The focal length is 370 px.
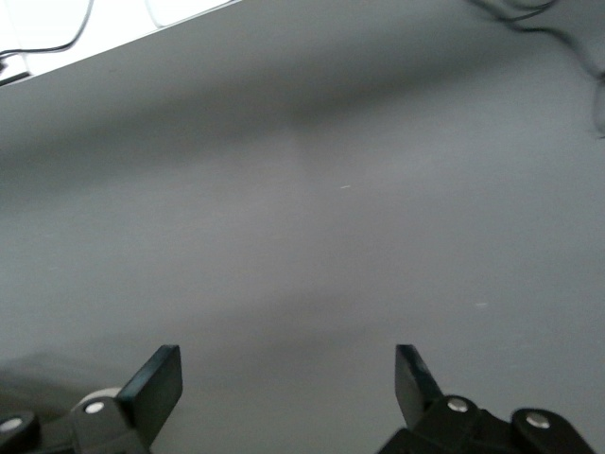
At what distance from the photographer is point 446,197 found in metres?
0.508

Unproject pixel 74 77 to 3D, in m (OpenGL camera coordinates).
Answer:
(-0.355, 0.233, -0.558)

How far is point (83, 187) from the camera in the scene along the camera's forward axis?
579 mm

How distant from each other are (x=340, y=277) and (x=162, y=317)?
0.296 m

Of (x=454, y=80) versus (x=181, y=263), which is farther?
(x=181, y=263)

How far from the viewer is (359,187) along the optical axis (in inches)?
20.55

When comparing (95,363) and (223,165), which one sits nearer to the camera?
(223,165)

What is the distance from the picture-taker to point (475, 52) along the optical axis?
48.1 cm

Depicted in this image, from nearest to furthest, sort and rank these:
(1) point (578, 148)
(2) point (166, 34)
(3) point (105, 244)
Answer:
(1) point (578, 148), (2) point (166, 34), (3) point (105, 244)

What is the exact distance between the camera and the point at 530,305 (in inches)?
20.14

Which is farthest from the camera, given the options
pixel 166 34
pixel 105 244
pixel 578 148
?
pixel 105 244

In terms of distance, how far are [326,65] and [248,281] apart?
0.334 m

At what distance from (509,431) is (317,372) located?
0.497 metres

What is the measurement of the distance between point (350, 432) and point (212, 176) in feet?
1.482

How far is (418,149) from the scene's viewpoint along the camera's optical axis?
505 mm

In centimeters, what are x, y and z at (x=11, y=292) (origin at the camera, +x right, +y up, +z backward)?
(-50.3, -11.0, -62.2)

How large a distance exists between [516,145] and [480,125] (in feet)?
0.179

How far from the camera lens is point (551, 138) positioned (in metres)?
0.482

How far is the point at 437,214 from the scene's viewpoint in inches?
20.18

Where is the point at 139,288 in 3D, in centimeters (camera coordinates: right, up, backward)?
(-26.7, -9.8, -58.8)

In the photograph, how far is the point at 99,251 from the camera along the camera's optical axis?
589mm

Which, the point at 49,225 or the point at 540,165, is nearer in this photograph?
the point at 540,165

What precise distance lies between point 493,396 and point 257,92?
1.849 feet
